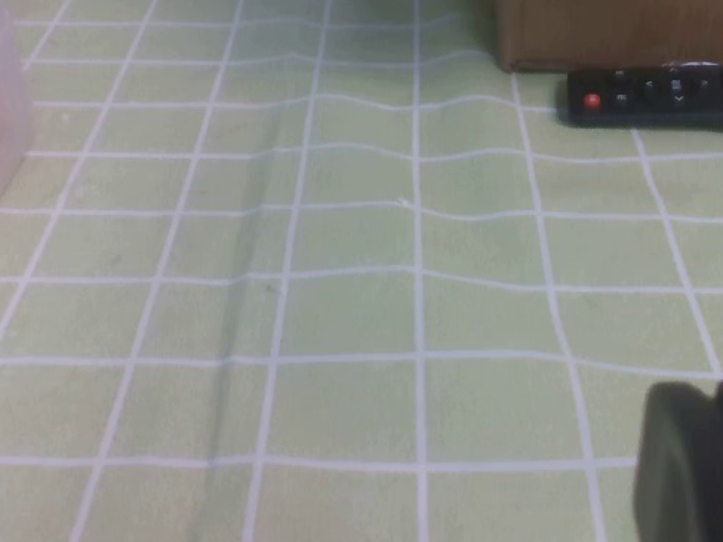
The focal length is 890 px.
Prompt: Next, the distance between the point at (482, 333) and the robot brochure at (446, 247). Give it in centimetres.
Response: Not in view

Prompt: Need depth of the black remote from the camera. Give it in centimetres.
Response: 39.6

